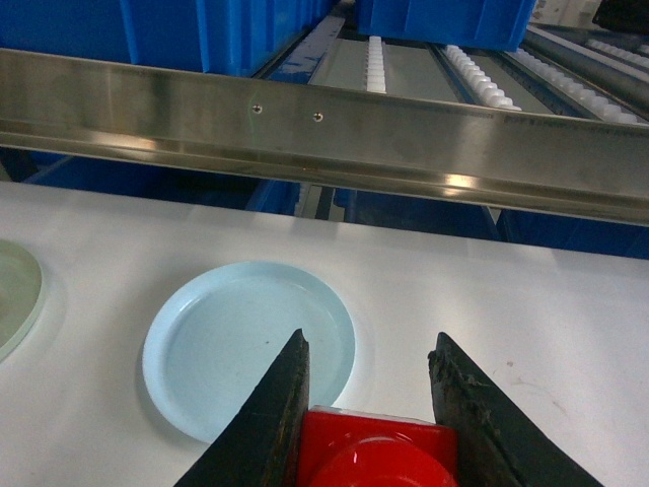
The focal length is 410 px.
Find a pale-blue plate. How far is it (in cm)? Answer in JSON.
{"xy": [219, 332], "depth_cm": 37.7}
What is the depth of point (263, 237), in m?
0.47
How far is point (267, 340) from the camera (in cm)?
37.6
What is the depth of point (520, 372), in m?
0.38
